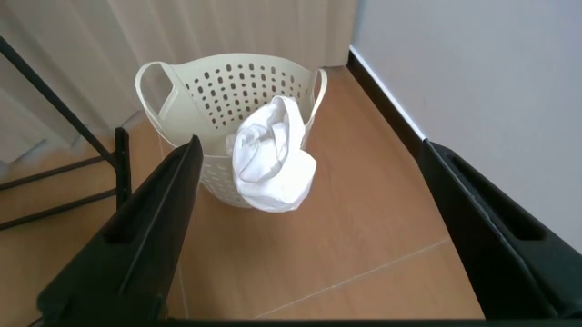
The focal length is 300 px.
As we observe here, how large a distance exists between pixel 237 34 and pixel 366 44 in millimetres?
470

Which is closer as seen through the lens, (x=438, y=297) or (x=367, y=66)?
(x=438, y=297)

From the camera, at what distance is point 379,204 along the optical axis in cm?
91.6

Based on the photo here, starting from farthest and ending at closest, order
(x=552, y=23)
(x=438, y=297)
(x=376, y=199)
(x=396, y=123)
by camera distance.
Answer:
(x=396, y=123), (x=376, y=199), (x=438, y=297), (x=552, y=23)

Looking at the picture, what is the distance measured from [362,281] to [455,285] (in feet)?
0.802

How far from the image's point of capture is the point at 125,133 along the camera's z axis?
1101 millimetres

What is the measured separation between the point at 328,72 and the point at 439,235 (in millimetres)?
789

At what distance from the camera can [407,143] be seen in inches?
40.27

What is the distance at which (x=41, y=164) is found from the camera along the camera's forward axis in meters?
1.062

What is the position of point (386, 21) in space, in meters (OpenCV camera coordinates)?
(0.312, -0.456, 0.936)

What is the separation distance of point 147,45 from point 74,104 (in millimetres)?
357

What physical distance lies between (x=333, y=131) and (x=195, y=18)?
585 millimetres

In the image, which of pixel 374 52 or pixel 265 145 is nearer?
pixel 265 145

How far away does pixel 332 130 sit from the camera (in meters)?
1.092

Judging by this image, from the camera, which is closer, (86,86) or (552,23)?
(552,23)

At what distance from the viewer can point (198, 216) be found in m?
0.914

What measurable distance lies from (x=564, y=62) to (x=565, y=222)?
12.68 inches

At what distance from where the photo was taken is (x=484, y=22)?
24.74 inches

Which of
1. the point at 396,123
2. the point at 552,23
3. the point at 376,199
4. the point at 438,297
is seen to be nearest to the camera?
the point at 552,23

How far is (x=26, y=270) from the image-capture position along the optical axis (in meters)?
0.842

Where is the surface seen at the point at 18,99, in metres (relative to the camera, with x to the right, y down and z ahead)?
(-0.811, -0.194, 0.874)

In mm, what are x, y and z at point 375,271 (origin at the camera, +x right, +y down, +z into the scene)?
(235, 294, 806)

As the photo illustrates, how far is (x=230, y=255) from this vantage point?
844 millimetres
